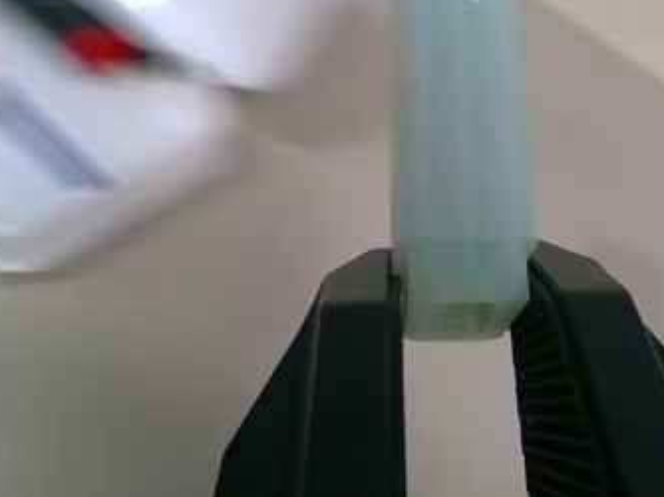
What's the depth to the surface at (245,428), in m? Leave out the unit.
0.068
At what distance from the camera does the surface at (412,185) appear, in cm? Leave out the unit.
8.9
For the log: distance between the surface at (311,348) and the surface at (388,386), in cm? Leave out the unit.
1.0
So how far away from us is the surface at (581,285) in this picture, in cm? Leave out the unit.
7.8
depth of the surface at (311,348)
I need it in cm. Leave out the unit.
7.3
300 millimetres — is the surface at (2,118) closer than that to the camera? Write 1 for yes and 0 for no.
1
